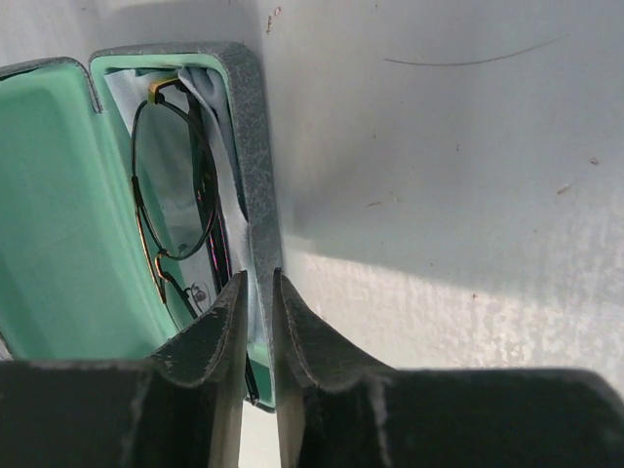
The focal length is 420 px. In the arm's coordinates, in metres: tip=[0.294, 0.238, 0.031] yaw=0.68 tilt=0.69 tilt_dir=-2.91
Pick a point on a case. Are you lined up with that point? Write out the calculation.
Case: at (0, 141)
Going straight down, the gripper lands at: (289, 255)
Error right in the picture ≈ -0.088 m
Error up in the picture ≈ 0.043 m
Picture right, in the arm's axes = (cos(yaw), sin(yaw)) = (cos(0.68), sin(0.68)) = (0.778, 0.629)
Picture up, in the arm's axes = (-sin(yaw), cos(yaw)) = (-0.629, 0.778)
Move = error right × picture right + error up × picture up = -0.088 × (0.778, 0.629) + 0.043 × (-0.629, 0.778) = (-0.096, -0.022) m
Target = tip + move = (0.294, 0.238) + (-0.096, -0.022) = (0.198, 0.216) m
Length of the move = √((-0.096)² + (-0.022)²) = 0.098 m
Lined up (within 0.02 m)? 0.098 ≥ 0.02, so no
